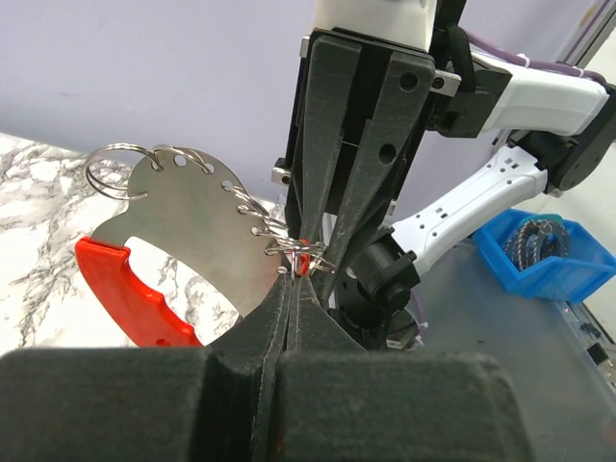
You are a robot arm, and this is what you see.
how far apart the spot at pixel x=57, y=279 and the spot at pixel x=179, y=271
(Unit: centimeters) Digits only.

14.4

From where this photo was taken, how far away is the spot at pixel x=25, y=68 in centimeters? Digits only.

61.1

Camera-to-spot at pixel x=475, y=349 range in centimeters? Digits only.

59.8

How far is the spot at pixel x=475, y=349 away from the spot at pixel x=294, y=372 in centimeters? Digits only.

64.7

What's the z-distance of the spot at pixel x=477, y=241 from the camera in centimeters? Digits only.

80.7

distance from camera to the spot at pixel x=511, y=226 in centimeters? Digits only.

79.2

